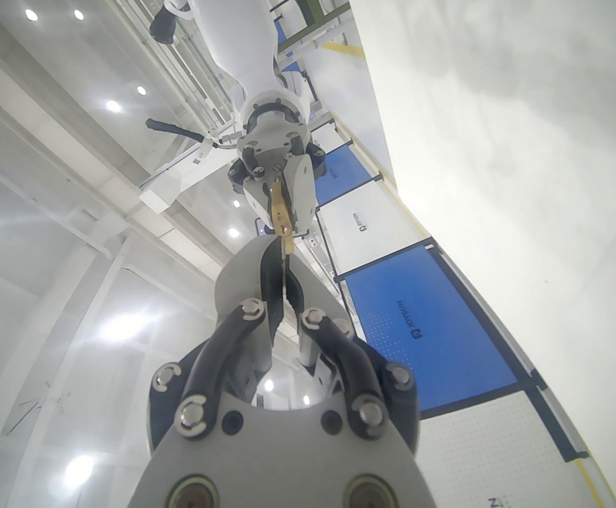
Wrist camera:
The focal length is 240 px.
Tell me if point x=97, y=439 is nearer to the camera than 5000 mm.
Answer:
Yes.
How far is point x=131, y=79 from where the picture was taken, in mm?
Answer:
3582 mm.
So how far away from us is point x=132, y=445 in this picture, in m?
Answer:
2.377 m.
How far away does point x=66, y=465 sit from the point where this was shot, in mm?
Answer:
1778 mm.
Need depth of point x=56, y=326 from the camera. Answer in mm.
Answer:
1972 mm.
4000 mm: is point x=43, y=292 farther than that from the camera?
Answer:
No.
